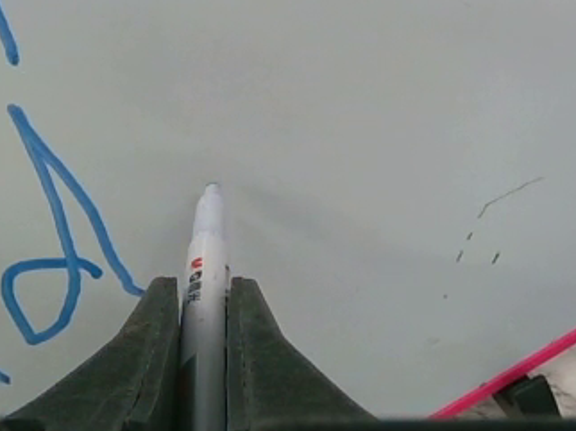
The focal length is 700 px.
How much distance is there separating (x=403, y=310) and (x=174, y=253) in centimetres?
8.2

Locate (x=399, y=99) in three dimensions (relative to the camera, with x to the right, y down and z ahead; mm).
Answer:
(32, -34, 208)

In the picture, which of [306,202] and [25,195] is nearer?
[25,195]

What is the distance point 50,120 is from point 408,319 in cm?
13.5

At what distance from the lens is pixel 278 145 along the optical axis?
204mm

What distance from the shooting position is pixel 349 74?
0.658 feet

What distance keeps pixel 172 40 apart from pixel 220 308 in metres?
0.087

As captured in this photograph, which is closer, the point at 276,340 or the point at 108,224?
the point at 276,340

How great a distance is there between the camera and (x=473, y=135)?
0.220 meters

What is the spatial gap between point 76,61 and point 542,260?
0.551ft

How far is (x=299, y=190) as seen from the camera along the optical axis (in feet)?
0.694

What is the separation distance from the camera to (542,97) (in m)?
0.221

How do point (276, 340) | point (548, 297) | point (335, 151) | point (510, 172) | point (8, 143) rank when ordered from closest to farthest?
point (276, 340) < point (8, 143) < point (335, 151) < point (510, 172) < point (548, 297)

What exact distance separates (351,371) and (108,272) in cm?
9.3

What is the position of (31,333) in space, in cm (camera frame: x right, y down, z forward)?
(-7.7, 3.5, 20.7)

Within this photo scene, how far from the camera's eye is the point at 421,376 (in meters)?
0.256

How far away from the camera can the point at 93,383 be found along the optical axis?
0.087m

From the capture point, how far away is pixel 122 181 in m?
0.195

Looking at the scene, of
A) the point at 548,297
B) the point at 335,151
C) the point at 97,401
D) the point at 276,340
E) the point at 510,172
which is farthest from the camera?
the point at 548,297

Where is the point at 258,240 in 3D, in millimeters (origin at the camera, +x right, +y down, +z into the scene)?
(-9, 8, 215)

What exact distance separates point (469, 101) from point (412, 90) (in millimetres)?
19

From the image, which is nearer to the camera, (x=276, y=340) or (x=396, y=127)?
(x=276, y=340)

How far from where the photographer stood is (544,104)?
0.731 ft
